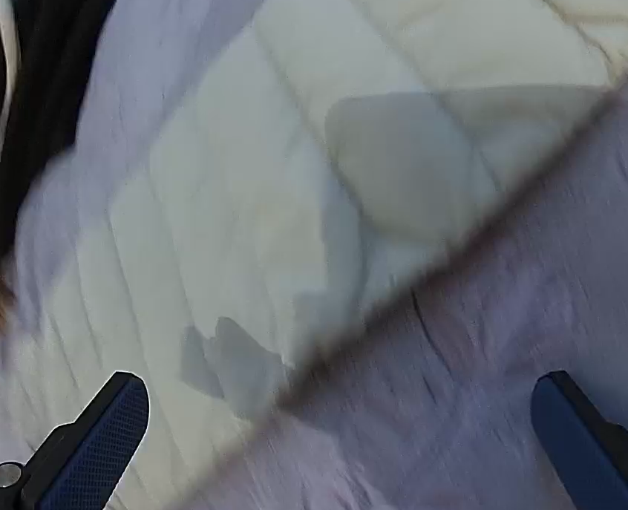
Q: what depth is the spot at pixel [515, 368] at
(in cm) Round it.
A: 11 cm.
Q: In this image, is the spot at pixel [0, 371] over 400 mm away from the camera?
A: Yep.
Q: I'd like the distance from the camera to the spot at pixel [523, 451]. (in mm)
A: 103 mm.
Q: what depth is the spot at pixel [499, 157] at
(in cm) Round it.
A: 11 cm.
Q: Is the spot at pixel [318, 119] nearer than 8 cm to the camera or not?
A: Nope.
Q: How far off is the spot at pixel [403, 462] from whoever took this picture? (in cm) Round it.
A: 13 cm.
